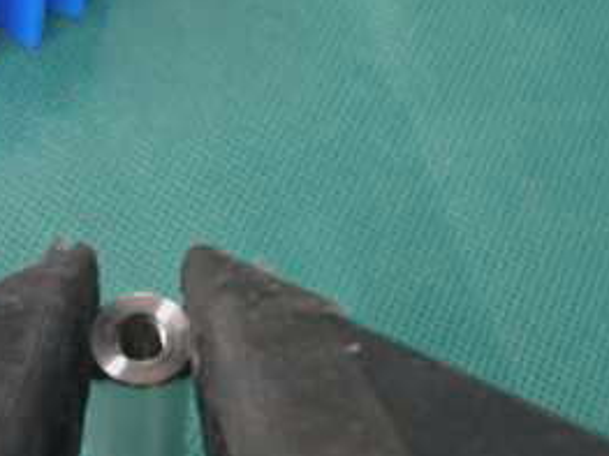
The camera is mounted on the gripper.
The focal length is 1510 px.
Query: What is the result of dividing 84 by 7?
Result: Dividing 84 by 7 gives 12.
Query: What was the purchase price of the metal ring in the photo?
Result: Cannot be determined from the photo.
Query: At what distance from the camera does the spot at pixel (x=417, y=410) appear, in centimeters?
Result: around 10.2 centimetres
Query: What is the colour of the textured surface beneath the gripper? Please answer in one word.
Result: Green
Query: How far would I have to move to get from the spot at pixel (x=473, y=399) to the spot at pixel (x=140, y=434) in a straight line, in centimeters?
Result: around 5.9 centimetres
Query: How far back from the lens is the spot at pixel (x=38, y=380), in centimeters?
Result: around 11.2 centimetres
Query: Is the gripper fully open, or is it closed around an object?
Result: The gripper appears to be closed around a small round metal object.
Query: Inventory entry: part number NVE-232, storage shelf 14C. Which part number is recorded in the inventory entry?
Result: NVE-232
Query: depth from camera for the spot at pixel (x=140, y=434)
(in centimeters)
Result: around 15.5 centimetres
